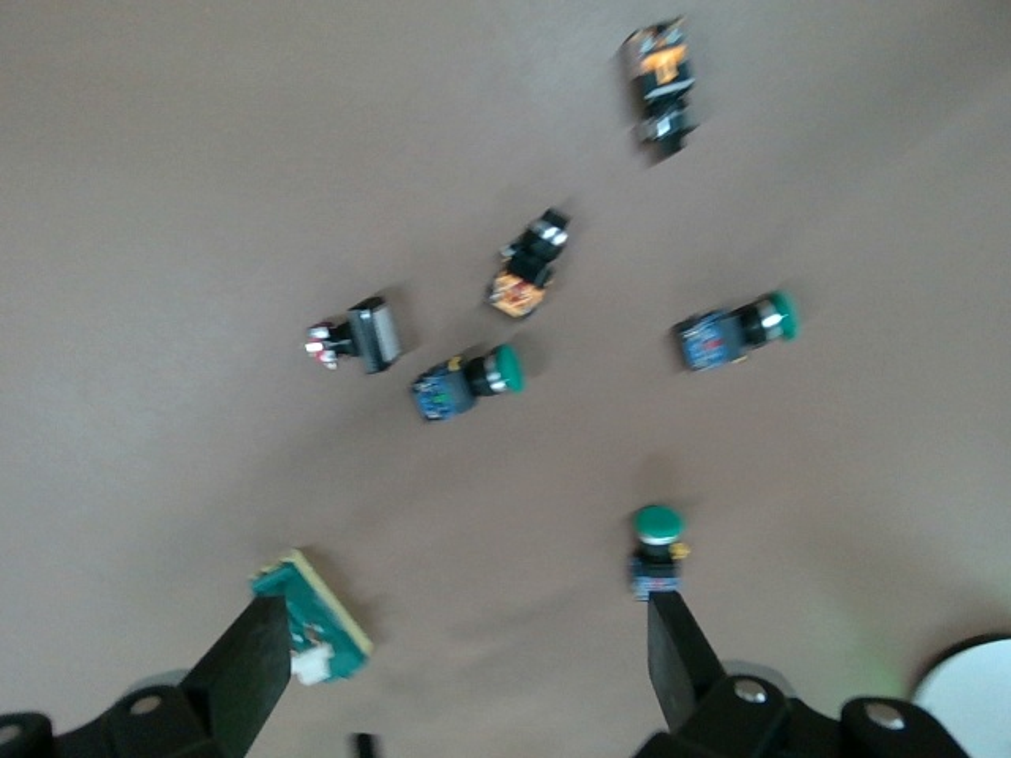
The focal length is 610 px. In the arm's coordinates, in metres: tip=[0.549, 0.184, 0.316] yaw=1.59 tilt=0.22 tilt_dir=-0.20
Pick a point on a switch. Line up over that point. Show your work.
Switch: at (311, 634)
Spot straight below the gripper: (510, 323)
Error right in the picture ~ -0.170 m
Error up in the picture ~ -0.258 m
Picture right, in the arm's axes = (cos(yaw), sin(yaw)) = (cos(1.59), sin(1.59)) = (-0.019, 1.000)
Picture up, in the arm's axes = (-sin(yaw), cos(yaw)) = (-1.000, -0.019)
Move = error right * picture right + error up * picture up = -0.170 * (-0.019, 1.000) + (-0.258) * (-1.000, -0.019) = (0.261, -0.165) m
Goal = tip + move = (0.549, 0.184) + (0.261, -0.165) = (0.810, 0.019) m
Length of the move = sqrt(0.261**2 + (-0.165)**2) = 0.309 m
Already lined up (within 0.02 m)? 0.309 >= 0.02, so no
